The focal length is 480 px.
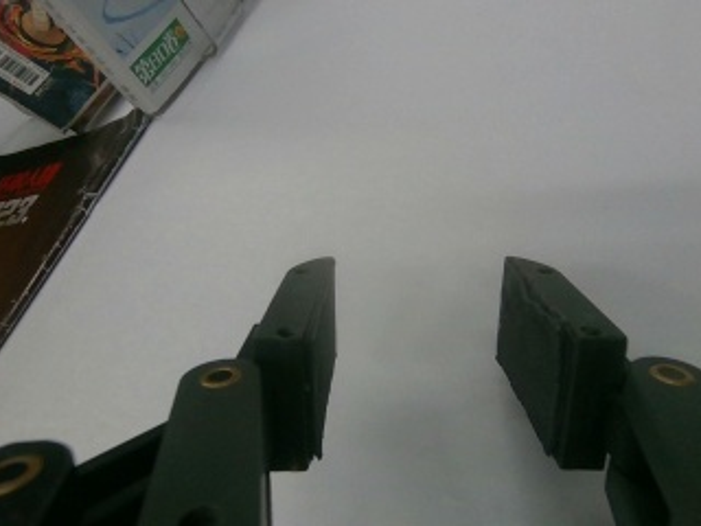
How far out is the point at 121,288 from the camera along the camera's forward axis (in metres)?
0.210

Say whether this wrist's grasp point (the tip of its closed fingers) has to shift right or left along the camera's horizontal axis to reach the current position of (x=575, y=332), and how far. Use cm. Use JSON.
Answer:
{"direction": "right", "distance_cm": 1.8}

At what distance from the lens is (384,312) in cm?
14.0

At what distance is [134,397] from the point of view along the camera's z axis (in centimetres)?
16.7

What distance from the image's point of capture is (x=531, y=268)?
0.294 feet

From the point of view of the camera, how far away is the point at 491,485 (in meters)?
0.101

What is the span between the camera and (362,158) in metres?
0.185

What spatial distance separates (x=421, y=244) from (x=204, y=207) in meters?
0.112

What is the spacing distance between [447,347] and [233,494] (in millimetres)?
83

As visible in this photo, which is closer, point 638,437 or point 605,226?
point 638,437

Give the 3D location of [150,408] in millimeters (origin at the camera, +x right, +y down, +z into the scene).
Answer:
(-66, 48, 161)

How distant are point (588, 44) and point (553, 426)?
0.147 meters

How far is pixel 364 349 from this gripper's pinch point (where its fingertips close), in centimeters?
3.2

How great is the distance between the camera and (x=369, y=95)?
207 mm

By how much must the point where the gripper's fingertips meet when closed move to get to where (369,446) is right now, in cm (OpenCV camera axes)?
(-1.0, 3.9, 0.8)

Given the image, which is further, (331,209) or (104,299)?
(104,299)

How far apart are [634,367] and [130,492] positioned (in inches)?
2.81

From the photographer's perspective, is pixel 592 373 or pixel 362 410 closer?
pixel 592 373

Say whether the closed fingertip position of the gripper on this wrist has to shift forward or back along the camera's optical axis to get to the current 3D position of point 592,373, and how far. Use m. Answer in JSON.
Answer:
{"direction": "back", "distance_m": 0.045}

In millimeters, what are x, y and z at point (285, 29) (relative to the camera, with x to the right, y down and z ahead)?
(-38, -140, 287)

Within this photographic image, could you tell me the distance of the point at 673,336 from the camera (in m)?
0.100

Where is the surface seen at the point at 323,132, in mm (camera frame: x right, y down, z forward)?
(-12, -56, 207)

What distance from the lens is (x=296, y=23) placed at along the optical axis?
28.5 centimetres

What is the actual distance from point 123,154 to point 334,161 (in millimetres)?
155

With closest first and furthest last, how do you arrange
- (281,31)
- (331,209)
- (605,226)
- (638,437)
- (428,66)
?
(638,437) < (605,226) < (331,209) < (428,66) < (281,31)

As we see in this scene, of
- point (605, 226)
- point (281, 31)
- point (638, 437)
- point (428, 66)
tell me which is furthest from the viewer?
point (281, 31)

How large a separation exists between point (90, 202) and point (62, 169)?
6.5 centimetres
